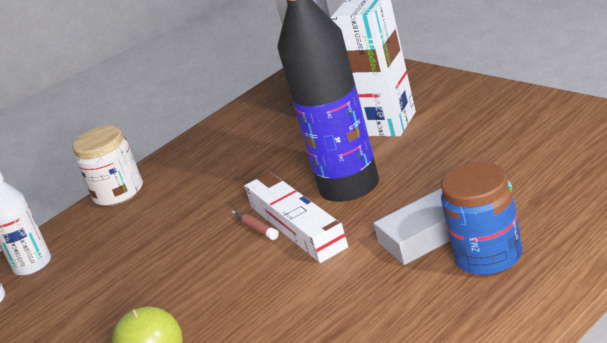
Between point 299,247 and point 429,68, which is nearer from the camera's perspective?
point 299,247

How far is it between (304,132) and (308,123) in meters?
0.024

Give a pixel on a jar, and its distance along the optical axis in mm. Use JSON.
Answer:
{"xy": [481, 218], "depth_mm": 1194}

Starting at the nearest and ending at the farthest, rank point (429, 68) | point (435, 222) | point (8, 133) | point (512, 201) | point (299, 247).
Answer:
point (512, 201)
point (435, 222)
point (299, 247)
point (429, 68)
point (8, 133)

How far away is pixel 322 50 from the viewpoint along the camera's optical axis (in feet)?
4.404

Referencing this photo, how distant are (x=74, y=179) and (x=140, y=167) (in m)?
1.441

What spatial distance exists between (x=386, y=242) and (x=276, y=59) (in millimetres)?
2174

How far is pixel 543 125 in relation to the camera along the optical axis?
4.912 feet

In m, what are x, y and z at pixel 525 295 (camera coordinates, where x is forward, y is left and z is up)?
(1.195, -0.254, -0.142)

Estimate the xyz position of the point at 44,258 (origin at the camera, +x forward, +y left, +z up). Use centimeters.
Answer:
(151.2, 37.4, -12.6)

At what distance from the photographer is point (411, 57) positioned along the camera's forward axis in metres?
3.202

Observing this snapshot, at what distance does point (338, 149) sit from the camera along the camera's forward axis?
1.414 m

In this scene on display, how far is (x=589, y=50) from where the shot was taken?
295.5 centimetres

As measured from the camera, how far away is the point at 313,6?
4.416 ft

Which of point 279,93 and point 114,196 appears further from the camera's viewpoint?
point 279,93

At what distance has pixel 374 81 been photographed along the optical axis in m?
1.535

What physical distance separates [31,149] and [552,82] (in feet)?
5.329

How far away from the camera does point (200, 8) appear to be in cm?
395.2
